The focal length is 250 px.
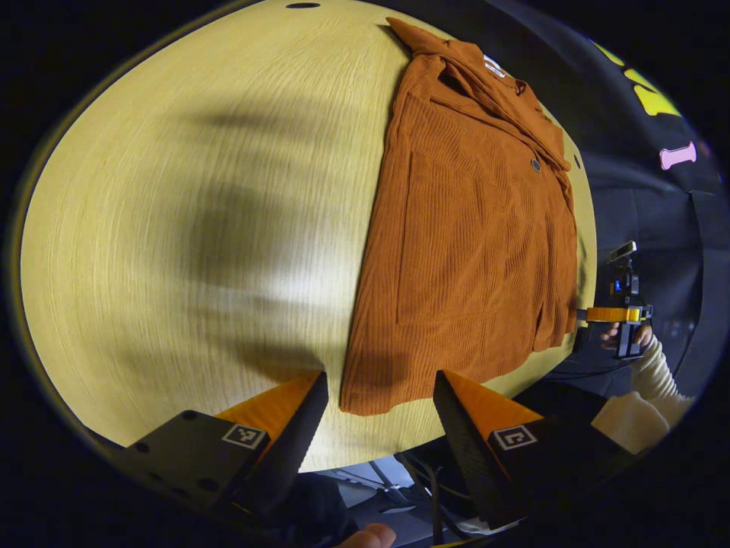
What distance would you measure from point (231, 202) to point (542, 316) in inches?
13.87

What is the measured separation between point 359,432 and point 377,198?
0.666 feet

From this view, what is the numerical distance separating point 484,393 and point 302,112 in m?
0.223

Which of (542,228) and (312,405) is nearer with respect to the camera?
(312,405)

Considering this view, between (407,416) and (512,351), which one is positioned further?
(512,351)

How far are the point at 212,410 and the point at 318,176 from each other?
0.609 feet

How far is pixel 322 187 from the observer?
5.50 inches

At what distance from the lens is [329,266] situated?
14.5cm

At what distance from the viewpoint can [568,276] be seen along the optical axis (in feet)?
1.036

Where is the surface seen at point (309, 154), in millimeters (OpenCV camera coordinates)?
(-36, -86, 135)

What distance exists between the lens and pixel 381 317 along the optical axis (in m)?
0.155

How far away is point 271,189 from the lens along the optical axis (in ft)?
0.416

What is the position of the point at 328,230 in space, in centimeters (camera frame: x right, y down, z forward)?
(-2.2, -2.9, 14.3)

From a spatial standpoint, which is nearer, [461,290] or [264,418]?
[264,418]

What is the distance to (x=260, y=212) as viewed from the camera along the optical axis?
0.125m

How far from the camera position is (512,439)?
0.051 m

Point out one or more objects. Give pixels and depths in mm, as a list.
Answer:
- shirt (468, 236): 184 mm
- worktop (205, 228): 112 mm

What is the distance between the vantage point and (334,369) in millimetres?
148
